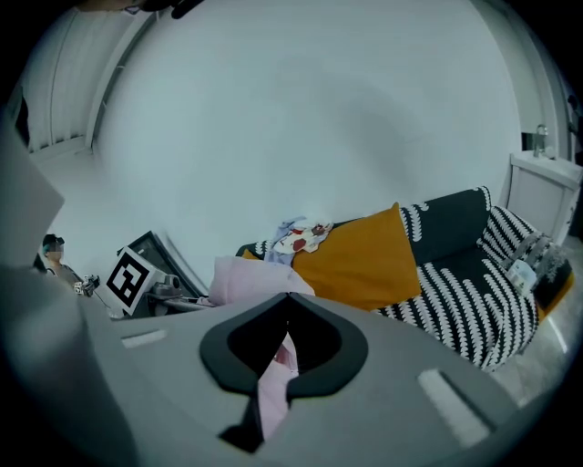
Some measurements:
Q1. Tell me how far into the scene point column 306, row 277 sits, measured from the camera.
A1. 20.1 inches

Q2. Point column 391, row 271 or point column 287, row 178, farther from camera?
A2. point column 287, row 178

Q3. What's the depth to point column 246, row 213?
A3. 27.9 inches

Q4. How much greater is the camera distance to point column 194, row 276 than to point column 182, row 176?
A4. 21.6 inches

